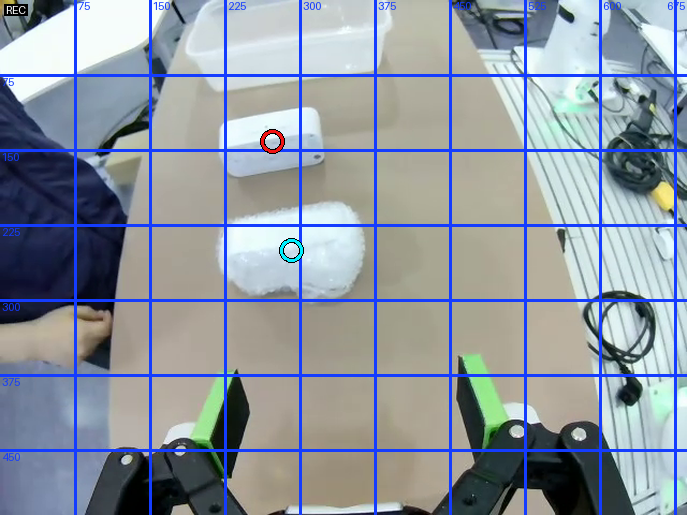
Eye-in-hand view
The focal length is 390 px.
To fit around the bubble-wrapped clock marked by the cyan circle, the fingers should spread 9.8 cm.
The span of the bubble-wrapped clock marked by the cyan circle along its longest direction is 15.5 cm.
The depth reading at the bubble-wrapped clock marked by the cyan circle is 38.9 cm.
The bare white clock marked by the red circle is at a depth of 46.9 cm.
